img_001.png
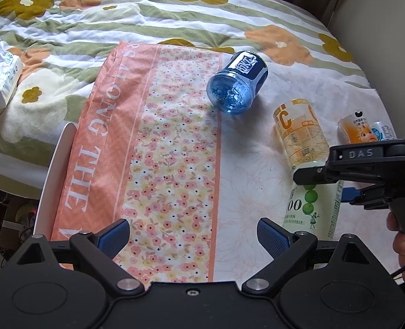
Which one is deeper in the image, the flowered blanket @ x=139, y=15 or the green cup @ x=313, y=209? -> For the green cup @ x=313, y=209 versus the flowered blanket @ x=139, y=15, the deeper object is the flowered blanket.
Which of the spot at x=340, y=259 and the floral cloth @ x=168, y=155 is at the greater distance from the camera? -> Of the spot at x=340, y=259 and the floral cloth @ x=168, y=155, the one farther from the camera is the floral cloth @ x=168, y=155.
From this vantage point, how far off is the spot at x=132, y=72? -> The camera is separated from the spot at x=132, y=72 by 308 mm.
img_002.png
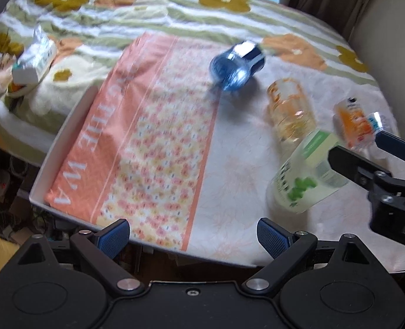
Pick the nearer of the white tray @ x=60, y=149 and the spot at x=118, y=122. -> The nearer to the camera, of the white tray @ x=60, y=149 and the spot at x=118, y=122, is the white tray @ x=60, y=149.
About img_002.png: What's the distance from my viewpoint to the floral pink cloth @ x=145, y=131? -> The distance between the lens and the floral pink cloth @ x=145, y=131 is 295 mm.
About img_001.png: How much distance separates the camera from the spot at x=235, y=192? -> Relative to the camera, the spot at x=235, y=192 sits at a depth of 260 mm.
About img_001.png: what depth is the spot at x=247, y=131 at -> The spot at x=247, y=131 lies at roughly 300 mm from the camera.
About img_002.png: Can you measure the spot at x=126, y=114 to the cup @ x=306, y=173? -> The spot at x=126, y=114 and the cup @ x=306, y=173 sit about 253 mm from each other.
